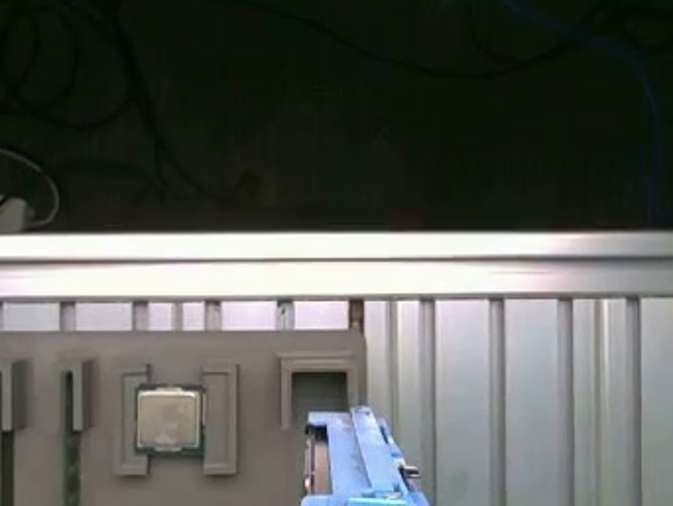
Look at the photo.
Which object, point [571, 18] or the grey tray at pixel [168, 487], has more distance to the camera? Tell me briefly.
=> Point [571, 18] is more distant.
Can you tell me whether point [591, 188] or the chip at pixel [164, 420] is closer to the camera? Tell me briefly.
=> That would be the chip at pixel [164, 420].
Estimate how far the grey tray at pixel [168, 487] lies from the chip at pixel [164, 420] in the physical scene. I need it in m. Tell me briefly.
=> Straight line: 0.038 m.
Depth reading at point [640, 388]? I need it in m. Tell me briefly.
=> Roughly 0.439 m.
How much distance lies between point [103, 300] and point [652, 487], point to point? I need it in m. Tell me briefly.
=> 0.325 m or so.
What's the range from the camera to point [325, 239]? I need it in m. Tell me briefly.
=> It's about 0.432 m away.
